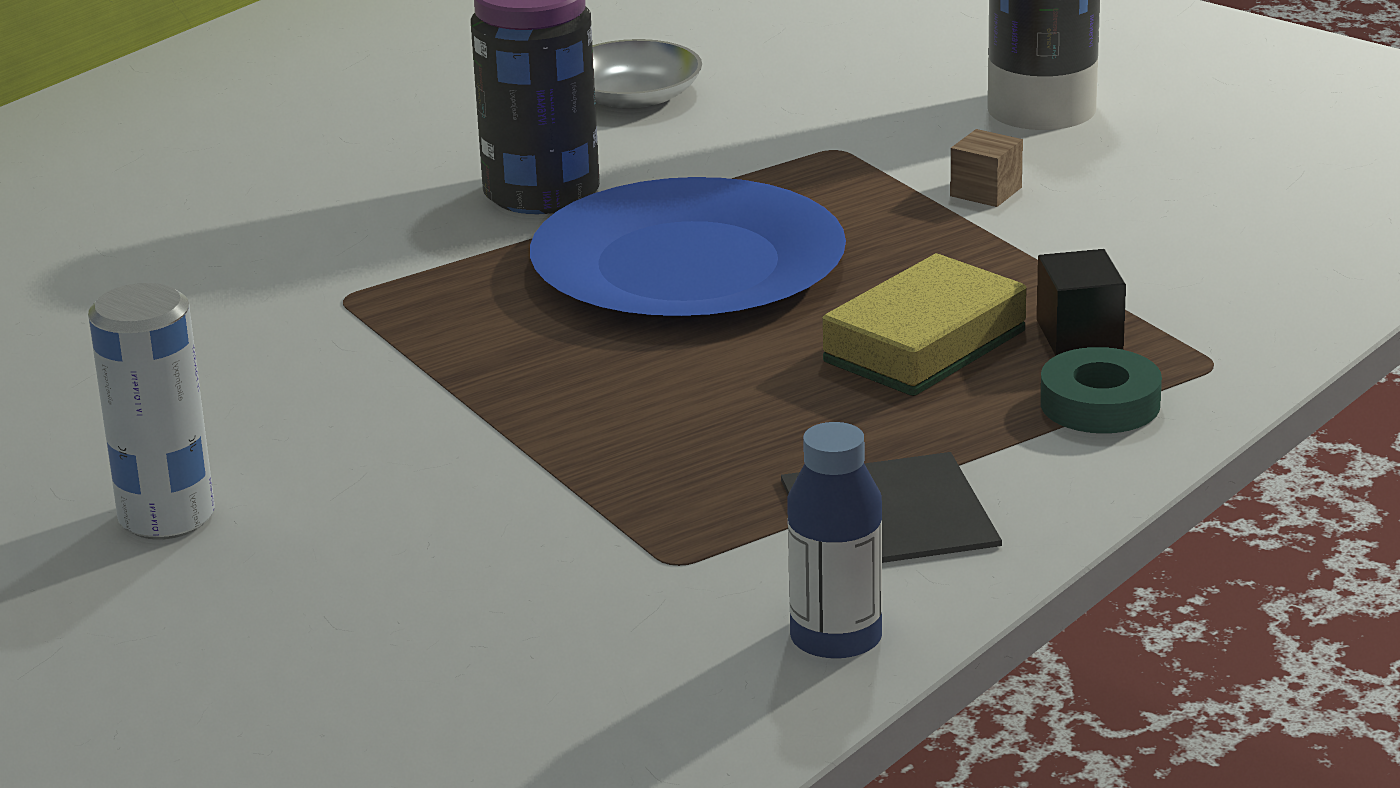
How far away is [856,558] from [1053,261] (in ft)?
1.22

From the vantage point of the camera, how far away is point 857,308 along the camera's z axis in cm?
179.4

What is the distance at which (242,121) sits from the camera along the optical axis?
84.63 inches

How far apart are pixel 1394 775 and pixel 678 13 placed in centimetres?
87.4

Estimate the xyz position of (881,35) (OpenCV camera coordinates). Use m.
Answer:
(0.135, -0.267, 2.253)

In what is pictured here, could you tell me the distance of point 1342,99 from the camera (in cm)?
212.2

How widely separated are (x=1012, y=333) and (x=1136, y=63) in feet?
1.45

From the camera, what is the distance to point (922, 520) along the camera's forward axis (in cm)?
163.3

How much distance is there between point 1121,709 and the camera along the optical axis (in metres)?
2.61

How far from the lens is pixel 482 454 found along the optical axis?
1.72 m

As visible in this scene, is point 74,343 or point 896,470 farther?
point 74,343

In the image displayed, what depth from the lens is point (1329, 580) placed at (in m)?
2.78

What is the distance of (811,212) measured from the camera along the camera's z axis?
1.95m

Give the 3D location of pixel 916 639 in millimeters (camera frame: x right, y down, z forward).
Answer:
(110, 125, 1540)

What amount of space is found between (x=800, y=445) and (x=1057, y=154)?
0.43 meters

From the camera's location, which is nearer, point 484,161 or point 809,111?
point 484,161

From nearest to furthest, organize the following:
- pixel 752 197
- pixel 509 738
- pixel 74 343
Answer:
pixel 509 738 < pixel 74 343 < pixel 752 197
